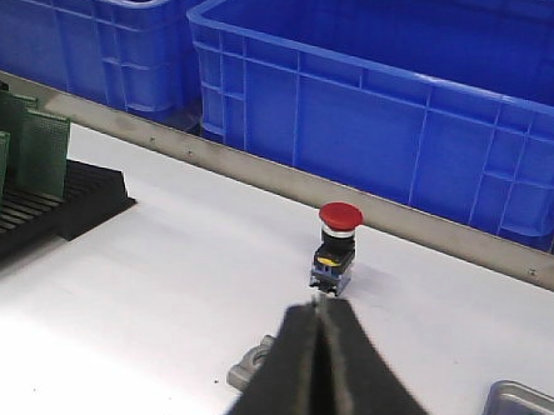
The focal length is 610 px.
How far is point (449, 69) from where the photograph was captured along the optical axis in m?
0.847

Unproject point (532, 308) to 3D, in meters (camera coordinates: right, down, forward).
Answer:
(0.235, 0.093, 0.565)

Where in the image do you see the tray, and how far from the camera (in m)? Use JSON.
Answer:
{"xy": [499, 406], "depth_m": 0.457}

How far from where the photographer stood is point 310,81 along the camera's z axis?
619 mm

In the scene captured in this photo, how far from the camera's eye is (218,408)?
17.29 inches

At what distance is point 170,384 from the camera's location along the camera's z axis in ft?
1.491

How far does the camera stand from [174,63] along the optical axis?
75.4 cm

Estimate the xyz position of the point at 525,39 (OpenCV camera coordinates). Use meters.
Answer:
(0.323, -0.218, 0.781)

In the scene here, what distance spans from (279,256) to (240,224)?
67 mm

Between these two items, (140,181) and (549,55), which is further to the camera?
(549,55)

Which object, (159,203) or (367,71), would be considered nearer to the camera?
(367,71)

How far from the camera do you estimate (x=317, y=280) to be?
0.557m

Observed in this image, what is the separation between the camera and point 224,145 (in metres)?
0.720

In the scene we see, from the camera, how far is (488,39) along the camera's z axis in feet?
2.636

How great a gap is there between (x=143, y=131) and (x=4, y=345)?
14.12 inches

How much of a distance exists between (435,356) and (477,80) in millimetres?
470

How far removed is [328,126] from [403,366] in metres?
0.264

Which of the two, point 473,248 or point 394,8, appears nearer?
point 473,248
